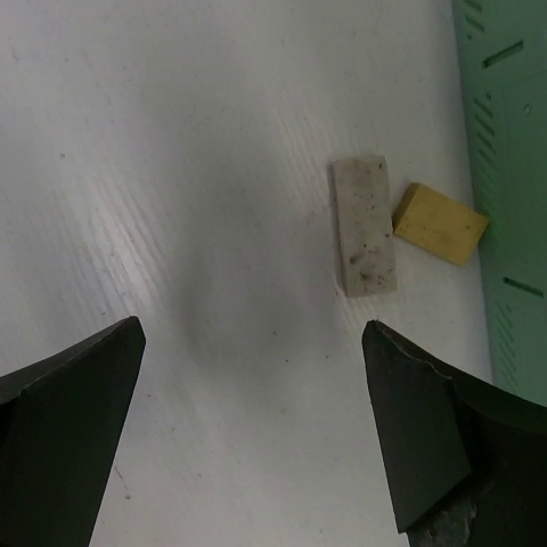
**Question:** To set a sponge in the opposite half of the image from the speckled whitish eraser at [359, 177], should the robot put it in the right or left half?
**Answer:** left

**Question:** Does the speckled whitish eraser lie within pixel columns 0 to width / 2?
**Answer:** no

